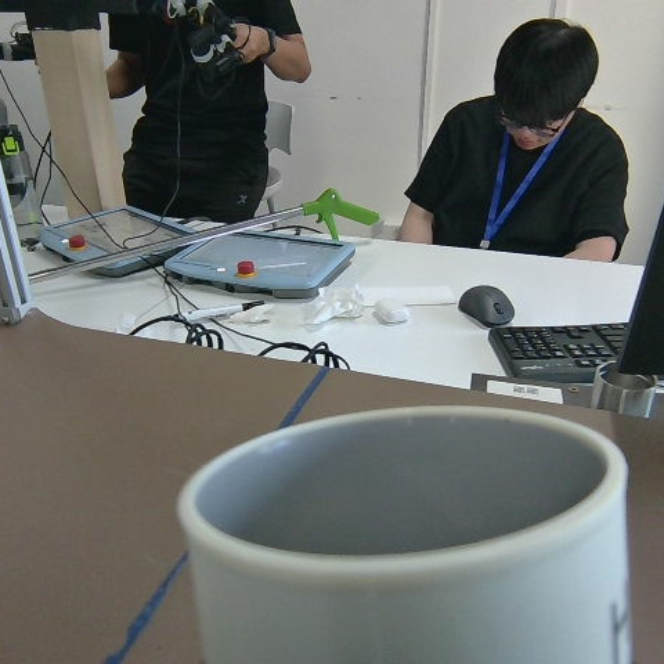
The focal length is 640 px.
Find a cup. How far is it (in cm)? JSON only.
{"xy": [443, 533], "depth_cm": 15.8}
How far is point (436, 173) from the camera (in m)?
1.57
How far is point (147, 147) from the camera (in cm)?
168.8
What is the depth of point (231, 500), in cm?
13.7
